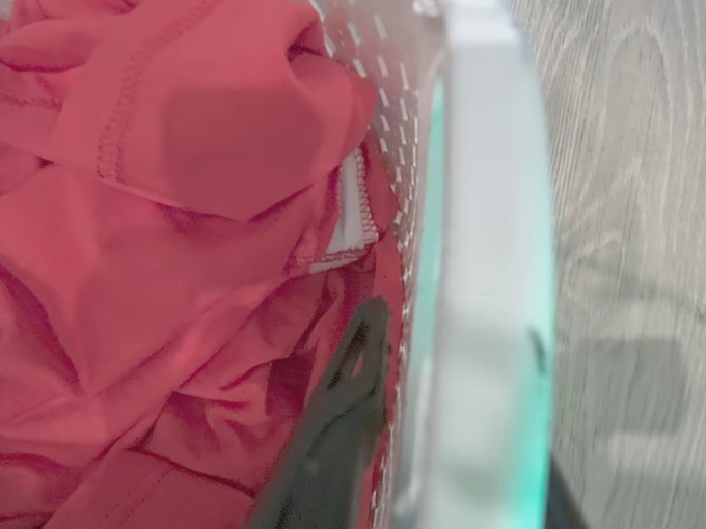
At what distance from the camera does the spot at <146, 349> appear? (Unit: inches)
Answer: 6.3 inches
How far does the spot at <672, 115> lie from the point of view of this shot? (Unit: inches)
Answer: 9.4 inches
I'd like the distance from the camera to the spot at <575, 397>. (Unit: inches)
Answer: 9.5 inches
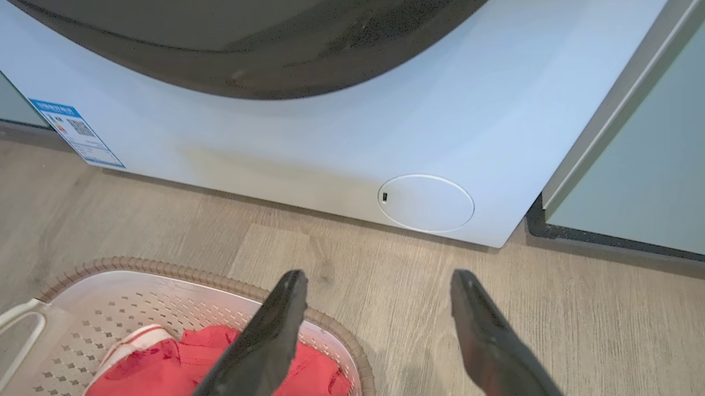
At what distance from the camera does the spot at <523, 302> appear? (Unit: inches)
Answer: 17.4 inches
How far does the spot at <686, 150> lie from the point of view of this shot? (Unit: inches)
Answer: 11.0 inches
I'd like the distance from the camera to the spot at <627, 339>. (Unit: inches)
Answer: 16.2 inches
